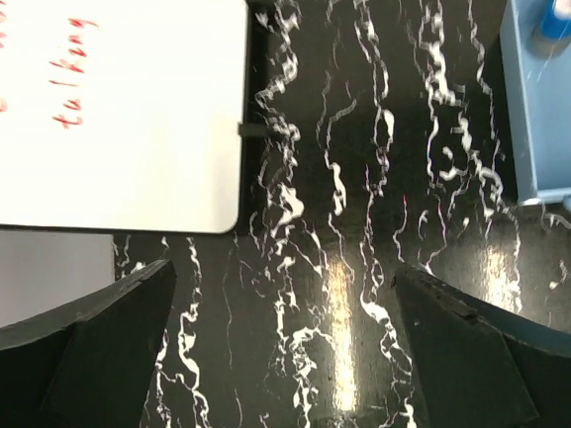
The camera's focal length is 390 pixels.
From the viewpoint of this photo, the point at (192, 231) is 38 centimeters away.
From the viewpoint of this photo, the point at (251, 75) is 44 centimeters away.
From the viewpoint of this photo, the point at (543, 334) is 8 centimeters away.
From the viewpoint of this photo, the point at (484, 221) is 36 centimeters away.
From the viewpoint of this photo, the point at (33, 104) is 34 centimeters away.
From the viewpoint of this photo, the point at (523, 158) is 31 centimeters away.
